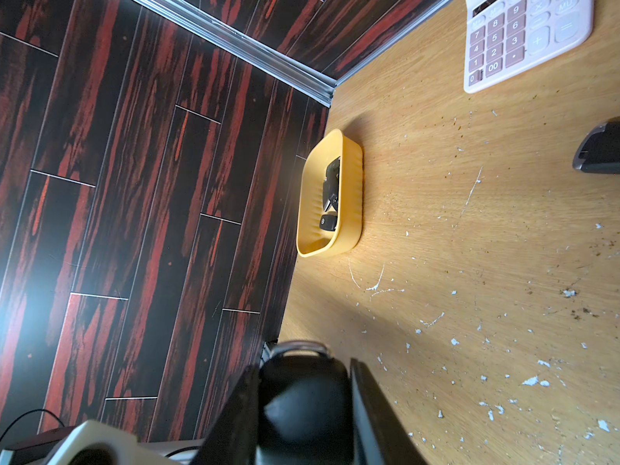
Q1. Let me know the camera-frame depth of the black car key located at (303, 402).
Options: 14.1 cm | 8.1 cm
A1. 8.1 cm

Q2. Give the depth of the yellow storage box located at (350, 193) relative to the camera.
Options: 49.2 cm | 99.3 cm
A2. 49.2 cm

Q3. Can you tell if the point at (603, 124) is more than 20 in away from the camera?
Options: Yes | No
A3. No

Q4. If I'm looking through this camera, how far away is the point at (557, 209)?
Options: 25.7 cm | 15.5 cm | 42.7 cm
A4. 25.7 cm

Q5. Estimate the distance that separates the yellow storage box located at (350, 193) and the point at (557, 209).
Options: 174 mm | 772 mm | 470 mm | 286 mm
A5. 286 mm

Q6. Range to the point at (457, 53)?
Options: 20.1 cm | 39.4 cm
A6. 39.4 cm

